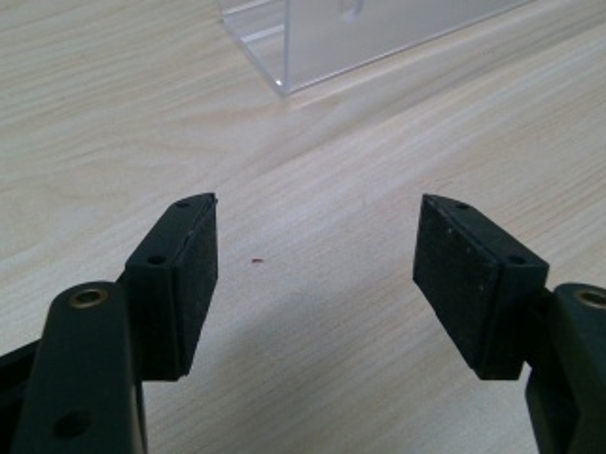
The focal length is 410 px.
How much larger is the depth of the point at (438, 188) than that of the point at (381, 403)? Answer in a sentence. The gap is 40 mm.
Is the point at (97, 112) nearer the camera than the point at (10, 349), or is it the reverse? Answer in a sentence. That would be the point at (10, 349).
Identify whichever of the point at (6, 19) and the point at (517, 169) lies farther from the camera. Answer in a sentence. The point at (6, 19) is farther.
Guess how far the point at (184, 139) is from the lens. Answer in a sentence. Its depth is about 164 mm.
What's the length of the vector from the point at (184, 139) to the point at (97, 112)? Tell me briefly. Looks like 41 mm.
